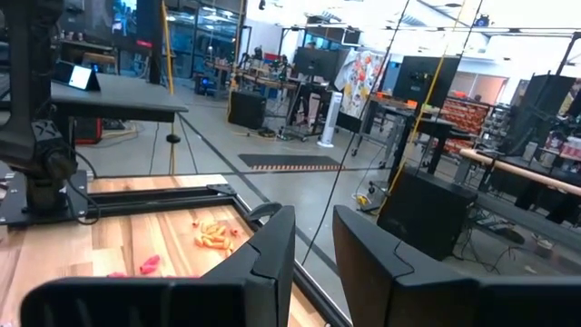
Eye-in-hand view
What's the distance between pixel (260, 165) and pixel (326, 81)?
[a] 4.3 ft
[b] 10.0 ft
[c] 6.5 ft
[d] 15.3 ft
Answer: c
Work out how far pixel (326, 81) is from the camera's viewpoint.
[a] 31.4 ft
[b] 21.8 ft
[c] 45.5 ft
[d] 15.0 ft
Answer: d
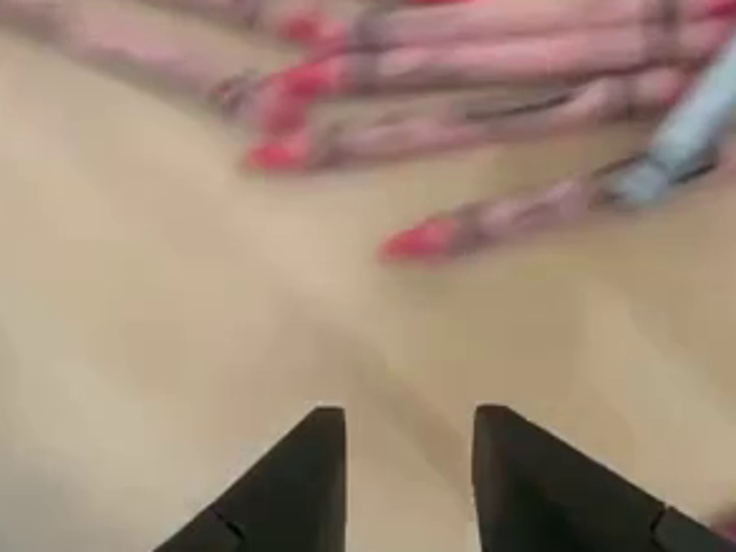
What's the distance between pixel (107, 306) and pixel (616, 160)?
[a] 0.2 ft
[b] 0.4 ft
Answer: b
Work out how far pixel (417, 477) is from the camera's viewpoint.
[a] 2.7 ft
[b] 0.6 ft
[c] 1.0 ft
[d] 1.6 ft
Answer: b
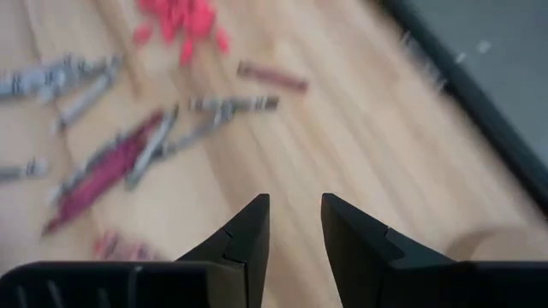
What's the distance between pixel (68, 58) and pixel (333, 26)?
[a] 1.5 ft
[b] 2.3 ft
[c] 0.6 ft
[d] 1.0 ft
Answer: d
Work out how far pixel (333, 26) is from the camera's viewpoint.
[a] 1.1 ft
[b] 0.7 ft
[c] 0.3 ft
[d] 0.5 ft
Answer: a
